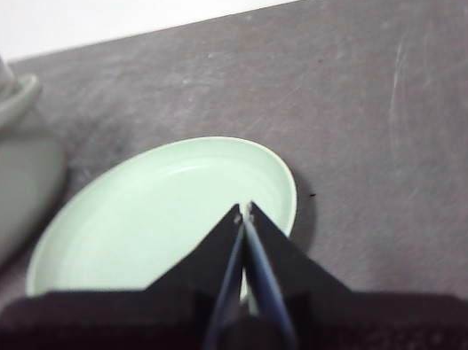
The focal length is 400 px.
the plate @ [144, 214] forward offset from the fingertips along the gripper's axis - 17.7 centimetres.
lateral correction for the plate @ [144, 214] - Left.
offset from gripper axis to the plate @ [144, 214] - Left: 8.5 centimetres, down: 11.3 centimetres.
